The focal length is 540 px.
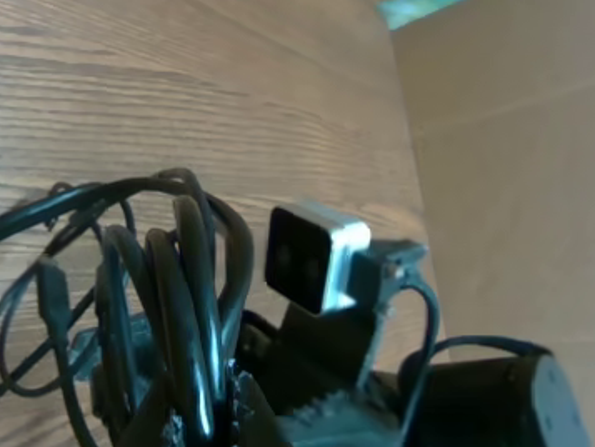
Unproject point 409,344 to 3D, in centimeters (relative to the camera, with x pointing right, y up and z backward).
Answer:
(16.5, -18.3, -86.3)

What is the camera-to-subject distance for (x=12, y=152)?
35.7 cm

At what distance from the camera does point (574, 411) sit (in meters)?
0.285

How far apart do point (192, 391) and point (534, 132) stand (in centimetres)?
96.2

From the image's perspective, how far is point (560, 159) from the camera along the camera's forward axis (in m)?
0.921

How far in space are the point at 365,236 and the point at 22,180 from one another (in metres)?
0.258

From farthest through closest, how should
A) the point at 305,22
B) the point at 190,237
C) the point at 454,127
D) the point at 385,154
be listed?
the point at 454,127
the point at 385,154
the point at 305,22
the point at 190,237

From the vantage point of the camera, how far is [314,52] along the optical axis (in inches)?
30.64

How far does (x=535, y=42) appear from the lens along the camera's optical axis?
37.05 inches

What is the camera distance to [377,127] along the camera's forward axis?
0.917m

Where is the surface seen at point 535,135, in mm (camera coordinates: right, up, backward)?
(381, 143, -941)

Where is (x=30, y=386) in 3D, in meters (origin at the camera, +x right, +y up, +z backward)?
(-0.178, -0.109, -0.342)

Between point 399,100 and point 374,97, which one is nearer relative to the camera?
point 374,97

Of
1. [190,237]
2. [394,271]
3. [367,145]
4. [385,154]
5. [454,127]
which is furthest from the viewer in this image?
[454,127]

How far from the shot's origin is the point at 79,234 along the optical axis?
15.14 inches

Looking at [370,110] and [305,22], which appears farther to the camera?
[370,110]

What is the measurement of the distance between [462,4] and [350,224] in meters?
0.901

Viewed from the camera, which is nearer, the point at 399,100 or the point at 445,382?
the point at 445,382

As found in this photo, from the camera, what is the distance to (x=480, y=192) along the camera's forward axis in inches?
38.76

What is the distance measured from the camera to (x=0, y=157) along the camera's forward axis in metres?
0.349

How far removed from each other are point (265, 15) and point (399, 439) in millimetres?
594

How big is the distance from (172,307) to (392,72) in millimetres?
1000

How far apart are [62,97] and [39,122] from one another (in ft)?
0.111
